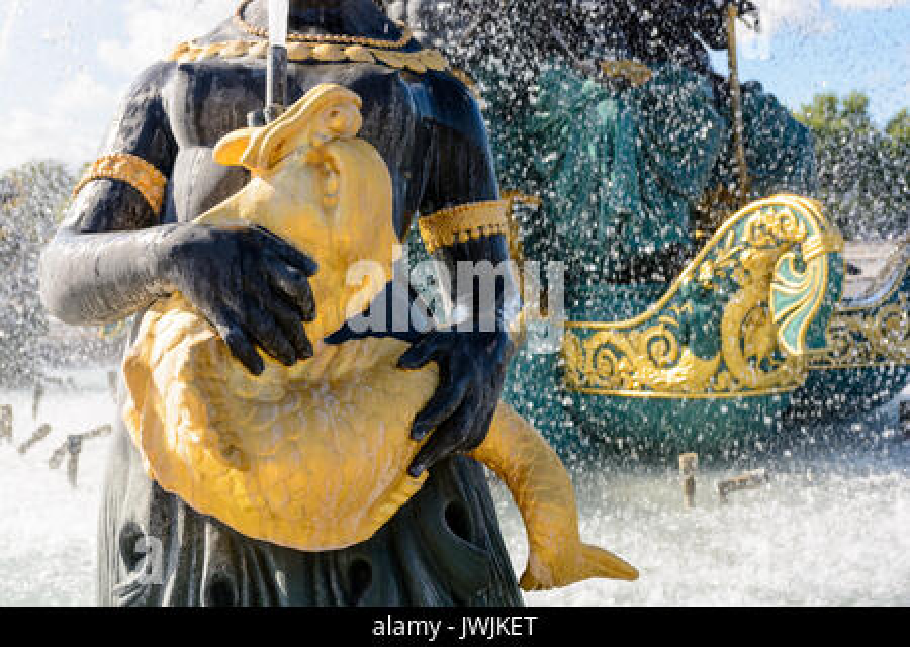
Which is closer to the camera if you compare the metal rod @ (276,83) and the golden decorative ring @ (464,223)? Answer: The metal rod, by the look of it.
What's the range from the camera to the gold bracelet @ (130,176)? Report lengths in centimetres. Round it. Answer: It's roughly 228 centimetres from the lens.
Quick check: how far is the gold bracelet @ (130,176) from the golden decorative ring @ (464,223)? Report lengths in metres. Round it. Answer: Roughly 0.61 metres.
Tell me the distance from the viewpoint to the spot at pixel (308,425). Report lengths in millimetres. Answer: About 2013 millimetres.
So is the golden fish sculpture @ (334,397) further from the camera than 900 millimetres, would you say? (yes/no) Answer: yes
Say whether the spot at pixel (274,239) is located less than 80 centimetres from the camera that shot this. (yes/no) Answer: no
